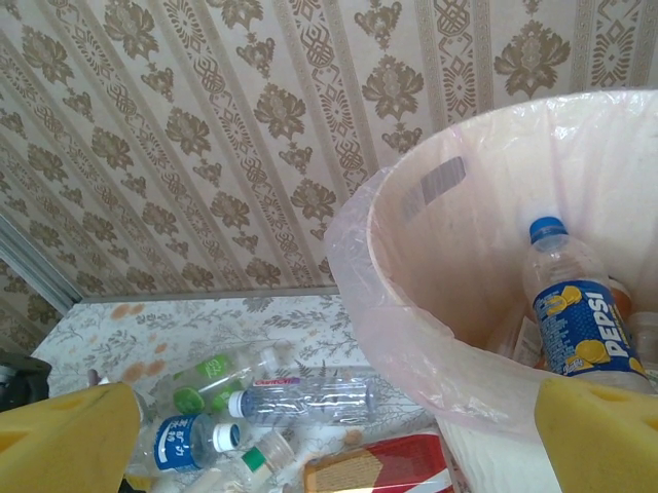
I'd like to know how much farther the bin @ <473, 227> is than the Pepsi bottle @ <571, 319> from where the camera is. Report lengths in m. roughly 0.100 meters
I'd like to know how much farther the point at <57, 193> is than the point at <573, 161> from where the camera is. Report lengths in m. roughly 0.349 meters
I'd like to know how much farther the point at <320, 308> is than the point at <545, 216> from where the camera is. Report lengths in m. roughly 0.257 meters
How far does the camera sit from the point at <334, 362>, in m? roughly 0.551 meters
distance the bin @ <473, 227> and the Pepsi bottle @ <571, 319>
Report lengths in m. roughly 0.127 meters
